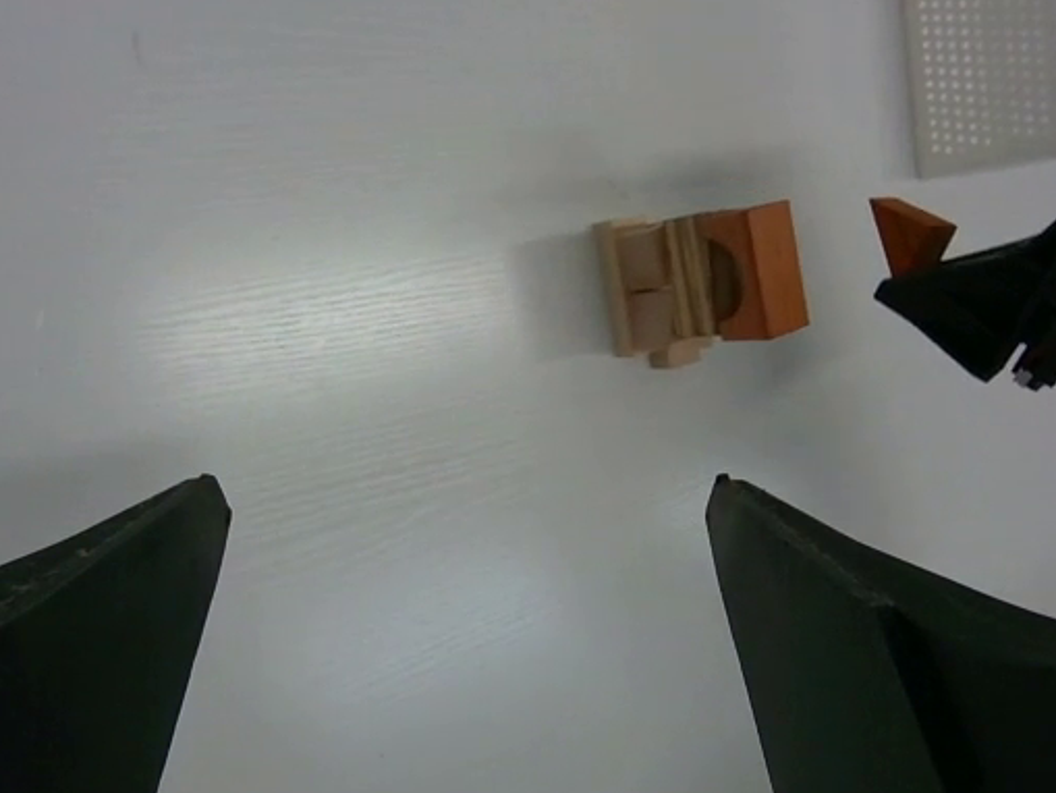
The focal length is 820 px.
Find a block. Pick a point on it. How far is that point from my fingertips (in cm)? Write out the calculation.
Where the fingertips would meet: pixel (462, 495), depth ~ 14.9 cm
Block: pixel (913, 235), depth ~ 44.6 cm
Forward = object depth - fingertip depth = 44.6 - 14.9 = 29.7 cm
Right of the fingertips ~ 23.6 cm
Down from the fingertips ~ -10.6 cm
Straight-line distance = sqrt(forward**2 + right**2 + down**2) = sqrt(29.7**2 + 23.6**2 + (-10.6)**2) = 39.4 cm
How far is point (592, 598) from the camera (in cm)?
44.9
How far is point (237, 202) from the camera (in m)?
0.342
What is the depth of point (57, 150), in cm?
30.6
